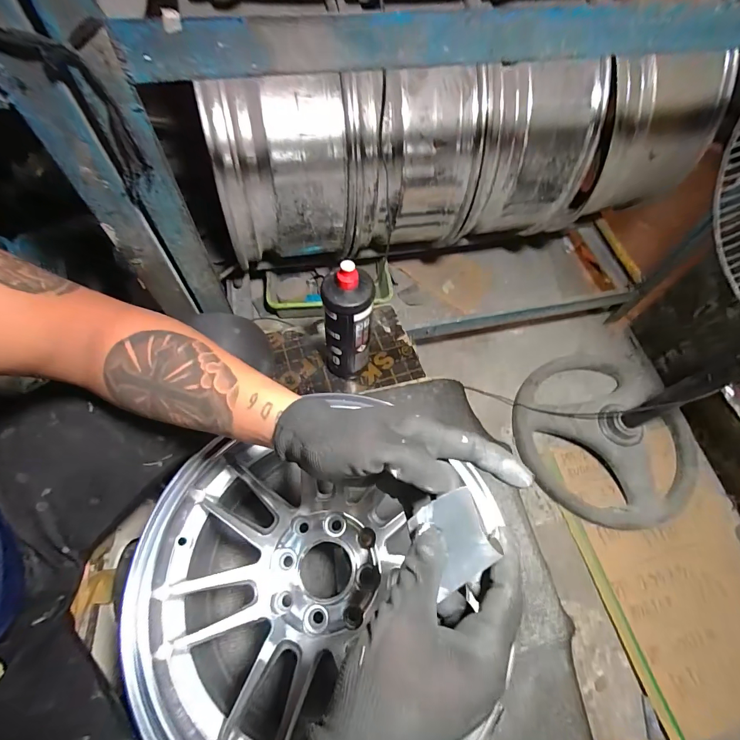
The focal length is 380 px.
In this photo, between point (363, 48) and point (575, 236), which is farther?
point (575, 236)

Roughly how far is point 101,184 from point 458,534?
0.489 m

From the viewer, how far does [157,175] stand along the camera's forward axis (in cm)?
40.1

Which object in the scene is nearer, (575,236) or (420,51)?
(420,51)

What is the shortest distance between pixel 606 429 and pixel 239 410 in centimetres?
82.3

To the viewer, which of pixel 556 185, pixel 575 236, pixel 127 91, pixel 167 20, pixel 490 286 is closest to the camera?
pixel 167 20

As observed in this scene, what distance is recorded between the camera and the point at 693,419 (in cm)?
89.7

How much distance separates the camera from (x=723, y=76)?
2.259ft

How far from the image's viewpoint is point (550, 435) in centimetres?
90.5

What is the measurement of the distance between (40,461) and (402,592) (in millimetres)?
401

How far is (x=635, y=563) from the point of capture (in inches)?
30.73

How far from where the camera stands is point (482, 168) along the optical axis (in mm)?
713

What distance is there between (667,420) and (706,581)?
0.341 m

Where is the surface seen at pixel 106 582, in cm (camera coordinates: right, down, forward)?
(-39.3, 31.8, 56.2)

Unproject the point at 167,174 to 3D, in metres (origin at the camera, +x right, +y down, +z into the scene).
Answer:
(-0.219, -0.211, 0.408)

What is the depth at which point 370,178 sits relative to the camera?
68.5 cm

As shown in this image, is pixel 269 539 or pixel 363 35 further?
pixel 269 539

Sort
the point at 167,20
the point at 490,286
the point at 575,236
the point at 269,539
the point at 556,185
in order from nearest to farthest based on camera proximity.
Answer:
the point at 167,20, the point at 269,539, the point at 556,185, the point at 490,286, the point at 575,236

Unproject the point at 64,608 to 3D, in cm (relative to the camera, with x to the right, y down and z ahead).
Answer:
(-34.4, 26.9, 42.4)

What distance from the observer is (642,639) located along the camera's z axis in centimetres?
71.1

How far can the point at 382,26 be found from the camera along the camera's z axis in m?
0.345

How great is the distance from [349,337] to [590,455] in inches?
26.39

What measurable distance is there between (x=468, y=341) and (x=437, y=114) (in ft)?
1.801
